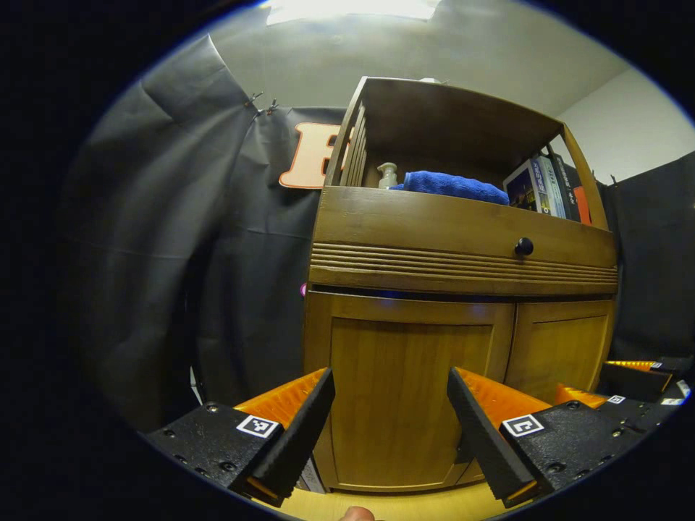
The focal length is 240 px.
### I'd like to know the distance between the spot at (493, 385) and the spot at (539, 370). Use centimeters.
27.4cm.

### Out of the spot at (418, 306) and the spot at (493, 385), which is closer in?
The spot at (493, 385).

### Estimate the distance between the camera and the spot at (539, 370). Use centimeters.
22.7cm.

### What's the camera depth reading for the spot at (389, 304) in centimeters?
26.5cm.

